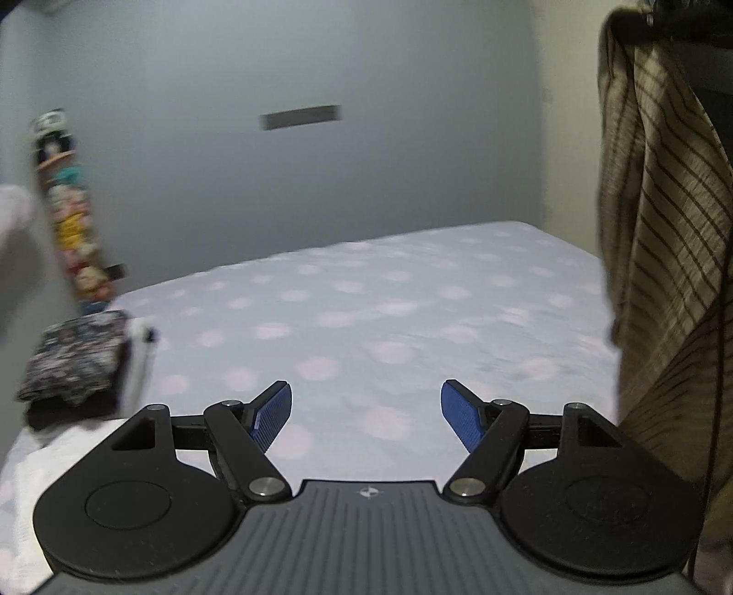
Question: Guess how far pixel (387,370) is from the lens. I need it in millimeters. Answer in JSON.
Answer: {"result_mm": 543}

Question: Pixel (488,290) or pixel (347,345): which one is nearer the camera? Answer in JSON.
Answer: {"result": "pixel (347,345)"}

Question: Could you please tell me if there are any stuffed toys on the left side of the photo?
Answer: Yes, there appears to be a stack of colourful stuffed toys against the wall on the left.

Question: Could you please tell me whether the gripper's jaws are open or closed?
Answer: Open

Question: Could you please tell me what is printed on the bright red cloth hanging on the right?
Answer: The cloth hanging on the right isn't bright red; it's brown with thin stripes.

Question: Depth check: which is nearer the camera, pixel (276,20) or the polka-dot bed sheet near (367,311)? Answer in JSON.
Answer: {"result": "polka-dot bed sheet near (367,311)"}

